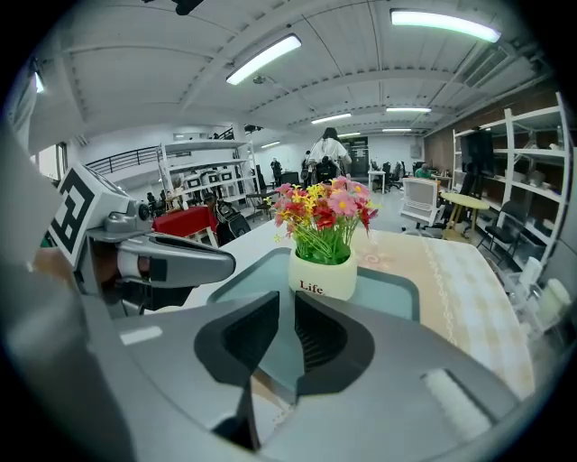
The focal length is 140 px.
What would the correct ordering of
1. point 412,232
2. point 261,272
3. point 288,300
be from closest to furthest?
point 288,300
point 261,272
point 412,232

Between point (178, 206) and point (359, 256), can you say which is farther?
point (178, 206)

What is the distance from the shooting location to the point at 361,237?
404mm

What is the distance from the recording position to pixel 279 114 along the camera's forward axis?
3.644 metres

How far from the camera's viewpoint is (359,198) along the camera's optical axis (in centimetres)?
15.7

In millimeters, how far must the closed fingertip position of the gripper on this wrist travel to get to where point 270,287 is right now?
178

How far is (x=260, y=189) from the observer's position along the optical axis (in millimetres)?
3434

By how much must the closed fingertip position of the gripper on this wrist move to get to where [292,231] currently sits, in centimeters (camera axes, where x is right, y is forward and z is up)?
(1.2, 10.5, 4.6)

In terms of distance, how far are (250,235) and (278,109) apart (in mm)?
4461

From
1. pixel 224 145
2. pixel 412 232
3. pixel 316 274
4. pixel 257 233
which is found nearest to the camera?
pixel 316 274

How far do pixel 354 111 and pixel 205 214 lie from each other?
17.064ft

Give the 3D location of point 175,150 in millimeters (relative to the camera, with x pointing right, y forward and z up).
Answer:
(-2092, 1873, 1402)

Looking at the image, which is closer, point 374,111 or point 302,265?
point 302,265

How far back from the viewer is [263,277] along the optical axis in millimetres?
296

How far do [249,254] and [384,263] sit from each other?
371 mm

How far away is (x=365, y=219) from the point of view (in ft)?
0.535

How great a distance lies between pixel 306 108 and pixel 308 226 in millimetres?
4894

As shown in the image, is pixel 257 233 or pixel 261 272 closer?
pixel 261 272

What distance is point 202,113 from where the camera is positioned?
92.20 inches

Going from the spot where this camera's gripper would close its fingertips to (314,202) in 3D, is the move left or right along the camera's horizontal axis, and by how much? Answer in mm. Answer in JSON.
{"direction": "right", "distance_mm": 44}

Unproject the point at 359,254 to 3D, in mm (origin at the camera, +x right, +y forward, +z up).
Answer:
(182, 330, -74)

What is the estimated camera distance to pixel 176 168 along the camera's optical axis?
5.767 feet

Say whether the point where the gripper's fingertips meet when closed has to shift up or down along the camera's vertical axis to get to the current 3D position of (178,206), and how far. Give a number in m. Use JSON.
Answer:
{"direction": "up", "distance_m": 0.367}

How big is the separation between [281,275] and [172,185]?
257.2cm

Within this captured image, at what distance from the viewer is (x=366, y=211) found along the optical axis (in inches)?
6.31

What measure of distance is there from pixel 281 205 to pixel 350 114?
459.8 cm

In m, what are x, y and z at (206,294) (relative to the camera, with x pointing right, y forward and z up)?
(-0.186, 0.258, -0.152)
